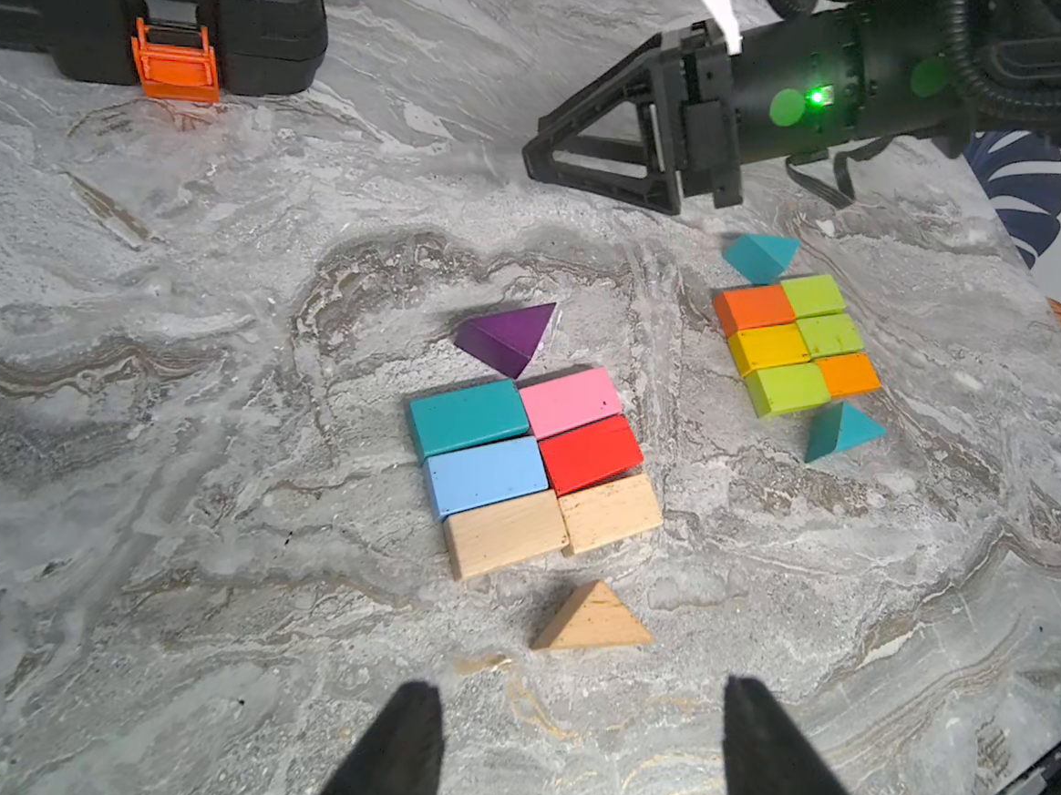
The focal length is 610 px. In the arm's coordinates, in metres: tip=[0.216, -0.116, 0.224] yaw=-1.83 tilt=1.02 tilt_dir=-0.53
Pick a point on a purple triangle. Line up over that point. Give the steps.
Purple triangle: at (504, 336)
Spot straight below the gripper: (389, 720)
Offset right in the image ≈ 0.036 m
Offset up in the image ≈ 0.185 m
Image right, in the arm's axes = (cos(yaw), sin(yaw)) = (cos(-1.83), sin(-1.83)) = (-0.256, -0.967)
Image up, in the arm's axes = (-sin(yaw), cos(yaw)) = (0.967, -0.256)
Move = offset right * image right + offset up * image up = 0.036 * (-0.256, -0.967) + 0.185 * (0.967, -0.256) = (0.170, -0.082) m
Target = tip + move = (0.216, -0.116) + (0.170, -0.082) = (0.386, -0.198) m
Distance to move = sqrt(0.170^2 + (-0.082)^2) = 0.189 m
Lined up before the move (within 0.02 m)? 0.189 >= 0.02, so no
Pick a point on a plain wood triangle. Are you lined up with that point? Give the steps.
Plain wood triangle: at (590, 624)
Spot straight below the gripper: (389, 720)
Offset right in the image ≈ 0.090 m
Offset up in the image ≈ 0.040 m
Image right, in the arm's axes = (cos(yaw), sin(yaw)) = (cos(-1.83), sin(-1.83)) = (-0.256, -0.967)
Image up, in the arm's axes = (-sin(yaw), cos(yaw)) = (0.967, -0.256)
Move = offset right * image right + offset up * image up = 0.090 * (-0.256, -0.967) + 0.040 * (0.967, -0.256) = (0.016, -0.097) m
Target = tip + move = (0.216, -0.116) + (0.016, -0.097) = (0.232, -0.213) m
Distance to move = sqrt(0.016^2 + (-0.097)^2) = 0.098 m
Lined up (within 0.02 m)? 0.098 >= 0.02, so no
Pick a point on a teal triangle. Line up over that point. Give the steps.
Teal triangle: at (845, 427)
Spot straight below the gripper: (389, 720)
Offset right in the image ≈ 0.275 m
Offset up in the image ≈ 0.166 m
Image right, in the arm's axes = (cos(yaw), sin(yaw)) = (cos(-1.83), sin(-1.83)) = (-0.256, -0.967)
Image up, in the arm's axes = (-sin(yaw), cos(yaw)) = (0.967, -0.256)
Move = offset right * image right + offset up * image up = 0.275 * (-0.256, -0.967) + 0.166 * (0.967, -0.256) = (0.090, -0.308) m
Target = tip + move = (0.216, -0.116) + (0.090, -0.308) = (0.306, -0.424) m
Distance to move = sqrt(0.090^2 + (-0.308)^2) = 0.321 m
Lined up before the move (within 0.02 m)? 0.321 >= 0.02, so no
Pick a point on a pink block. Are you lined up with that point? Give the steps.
Pink block: at (571, 401)
Spot straight below the gripper: (389, 720)
Offset right in the image ≈ 0.077 m
Offset up in the image ≈ 0.153 m
Image right, in the arm's axes = (cos(yaw), sin(yaw)) = (cos(-1.83), sin(-1.83)) = (-0.256, -0.967)
Image up, in the arm's axes = (-sin(yaw), cos(yaw)) = (0.967, -0.256)
Move = offset right * image right + offset up * image up = 0.077 * (-0.256, -0.967) + 0.153 * (0.967, -0.256) = (0.128, -0.114) m
Target = tip + move = (0.216, -0.116) + (0.128, -0.114) = (0.344, -0.230) m
Distance to move = sqrt(0.128^2 + (-0.114)^2) = 0.171 m
Lined up (within 0.02 m)? 0.171 >= 0.02, so no
